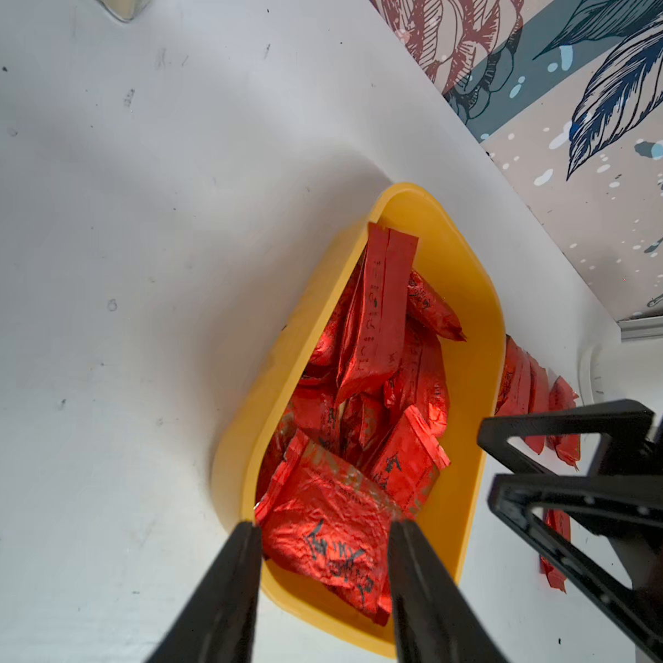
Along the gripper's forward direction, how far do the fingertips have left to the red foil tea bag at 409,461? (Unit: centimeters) 12.3 centimeters
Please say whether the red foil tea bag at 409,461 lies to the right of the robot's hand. Yes
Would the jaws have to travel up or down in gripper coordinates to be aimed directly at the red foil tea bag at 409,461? Down
